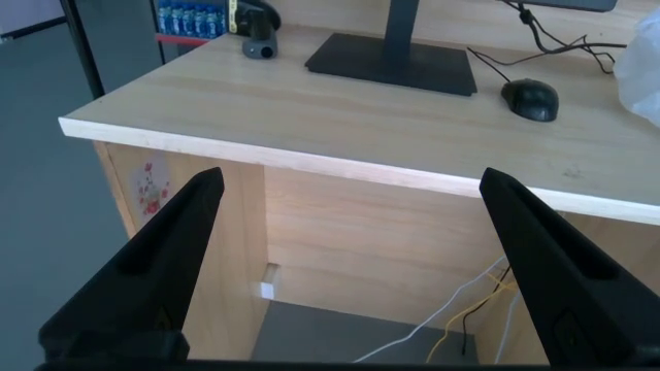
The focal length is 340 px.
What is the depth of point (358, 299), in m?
1.046
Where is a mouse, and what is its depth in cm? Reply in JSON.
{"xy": [530, 96], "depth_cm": 36.8}
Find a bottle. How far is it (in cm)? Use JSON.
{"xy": [202, 20], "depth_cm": 118.3}
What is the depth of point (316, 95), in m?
0.364
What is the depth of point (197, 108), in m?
0.325
